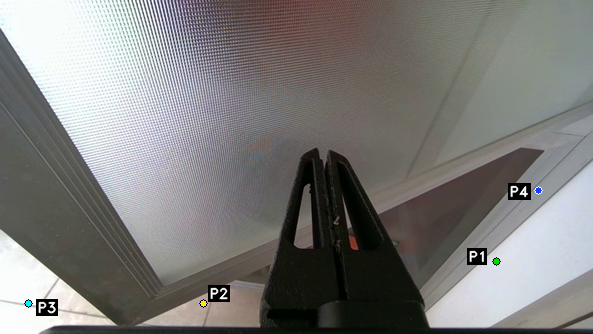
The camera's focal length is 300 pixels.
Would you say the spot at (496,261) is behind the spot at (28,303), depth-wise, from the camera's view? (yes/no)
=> No
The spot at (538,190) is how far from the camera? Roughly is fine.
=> About 52cm from the camera.
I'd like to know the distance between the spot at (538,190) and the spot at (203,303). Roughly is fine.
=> Best guess: 109cm.
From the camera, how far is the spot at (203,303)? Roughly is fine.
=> That's 112cm.
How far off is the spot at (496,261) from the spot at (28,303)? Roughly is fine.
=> I get 151cm.
